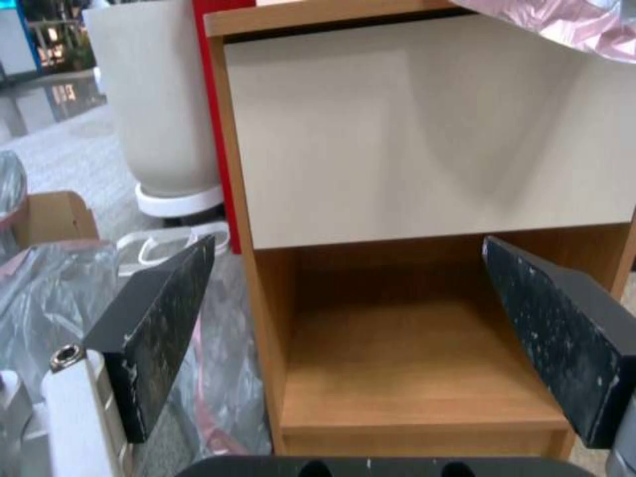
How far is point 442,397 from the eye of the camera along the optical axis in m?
0.44

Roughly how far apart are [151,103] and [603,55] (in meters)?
0.91

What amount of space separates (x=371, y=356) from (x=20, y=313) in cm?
50.8

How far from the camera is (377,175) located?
29.4 centimetres

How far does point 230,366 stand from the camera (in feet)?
1.41

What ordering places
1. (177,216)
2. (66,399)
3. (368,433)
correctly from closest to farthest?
(66,399) < (368,433) < (177,216)

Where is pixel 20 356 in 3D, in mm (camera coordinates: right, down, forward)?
(-397, 119, 425)

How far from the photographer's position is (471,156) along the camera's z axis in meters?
0.28

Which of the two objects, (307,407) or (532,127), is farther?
(307,407)

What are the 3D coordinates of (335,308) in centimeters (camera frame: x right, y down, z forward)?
(3.2, 9.7, 58.7)

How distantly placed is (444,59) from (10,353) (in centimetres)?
58.2

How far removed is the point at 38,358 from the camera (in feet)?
1.39

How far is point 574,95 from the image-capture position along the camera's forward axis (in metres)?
0.26

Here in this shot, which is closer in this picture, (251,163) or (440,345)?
(251,163)

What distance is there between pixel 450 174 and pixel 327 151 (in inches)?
4.42

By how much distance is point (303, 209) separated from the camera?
1.016ft

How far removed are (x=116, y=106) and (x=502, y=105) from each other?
93.7cm

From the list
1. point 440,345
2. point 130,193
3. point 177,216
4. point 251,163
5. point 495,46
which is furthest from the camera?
point 130,193

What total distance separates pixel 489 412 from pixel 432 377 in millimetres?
77

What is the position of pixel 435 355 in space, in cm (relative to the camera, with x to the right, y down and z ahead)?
(18.0, 13.5, 49.1)

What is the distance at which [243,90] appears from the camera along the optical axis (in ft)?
0.89

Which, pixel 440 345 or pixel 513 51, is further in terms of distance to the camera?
pixel 440 345

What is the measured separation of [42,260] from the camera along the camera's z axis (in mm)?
510
